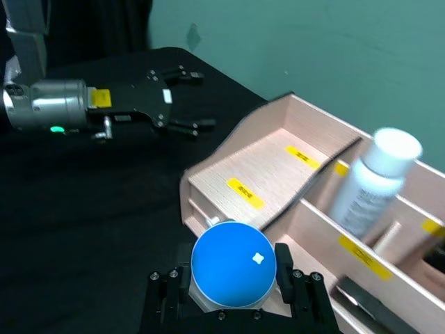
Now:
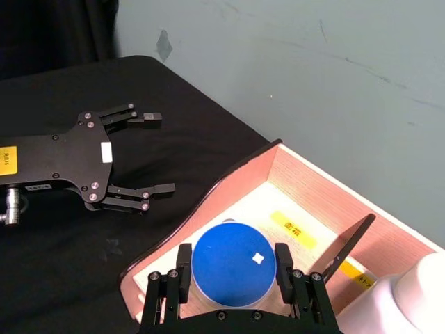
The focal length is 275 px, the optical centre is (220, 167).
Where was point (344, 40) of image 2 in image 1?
[344, 19]
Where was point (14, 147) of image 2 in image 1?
[108, 90]
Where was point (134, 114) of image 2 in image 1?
[184, 72]
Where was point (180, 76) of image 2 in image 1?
[207, 63]
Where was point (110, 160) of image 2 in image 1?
[170, 101]
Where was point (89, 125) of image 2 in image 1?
[154, 78]
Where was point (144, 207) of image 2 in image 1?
[194, 133]
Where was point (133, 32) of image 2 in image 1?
[165, 27]
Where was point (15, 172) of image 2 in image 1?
[110, 105]
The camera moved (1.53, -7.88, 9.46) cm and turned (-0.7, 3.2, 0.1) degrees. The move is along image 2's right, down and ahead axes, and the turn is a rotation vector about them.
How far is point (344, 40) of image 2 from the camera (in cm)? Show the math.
Match in image 1: (344, 19)
Lens distortion: small
Corrected for the turn = (344, 19) rotated by (0.7, -3.2, -0.1) degrees = (326, 18)
Disparity in y = 18 - 40 = -22 px
Pixels from centre = 18 - 167 = -149 px
Depth = (focal length * move down - pixels from centre * move ahead) / disparity = (275 * (-7.88) - (-149) * 9.46) / (-22) = (-2167 - (-1409.54)) / (-22) = -757.46 / (-22) = 34.4 cm
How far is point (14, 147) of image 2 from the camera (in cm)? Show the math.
Match in image 1: (108, 90)
Lens distortion: small
Corrected for the turn = (108, 90) rotated by (0.7, -3.2, -0.1) degrees = (89, 85)
Disparity in x = 89 - 14 = 75 px
Pixels from centre = 89 - 220 = -131 px
Depth = (focal length * move right - pixels from centre * move ahead) / disparity = (275 * 1.53 - (-131) * 9.46) / 75 = (420.75 - (-1239.26)) / 75 = 1660.01 / 75 = 22.1 cm
